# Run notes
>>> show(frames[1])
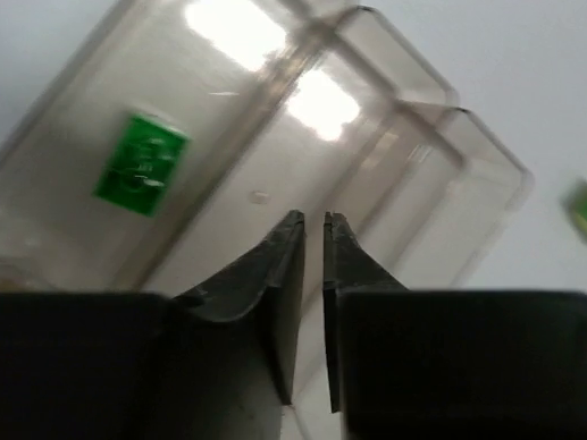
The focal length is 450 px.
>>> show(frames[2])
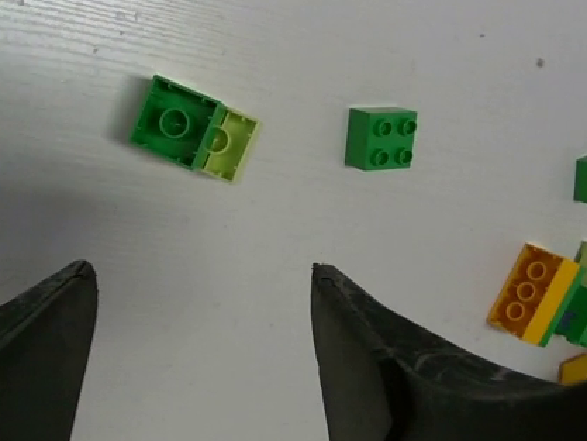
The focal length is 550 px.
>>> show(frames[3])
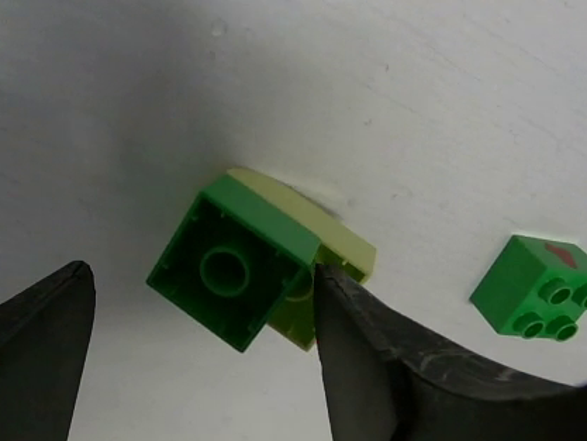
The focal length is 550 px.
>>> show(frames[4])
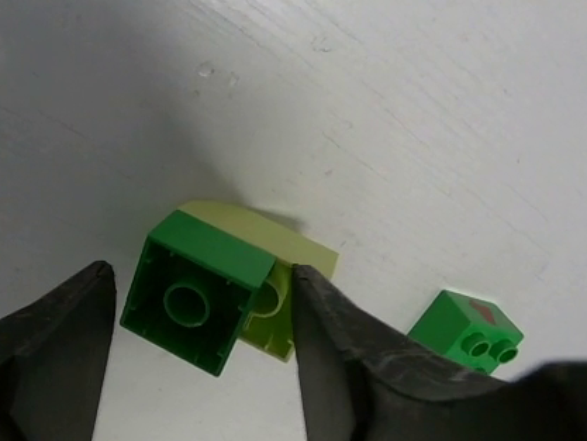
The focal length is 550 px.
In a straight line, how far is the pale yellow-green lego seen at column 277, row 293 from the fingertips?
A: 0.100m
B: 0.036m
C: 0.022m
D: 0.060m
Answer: C: 0.022m
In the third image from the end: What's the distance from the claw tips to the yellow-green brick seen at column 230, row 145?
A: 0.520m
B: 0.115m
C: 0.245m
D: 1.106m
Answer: B: 0.115m
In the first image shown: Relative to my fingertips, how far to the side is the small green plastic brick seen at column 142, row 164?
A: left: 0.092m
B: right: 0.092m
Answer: A: left: 0.092m
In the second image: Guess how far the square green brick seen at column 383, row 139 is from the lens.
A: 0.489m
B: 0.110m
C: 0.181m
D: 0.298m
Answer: D: 0.298m
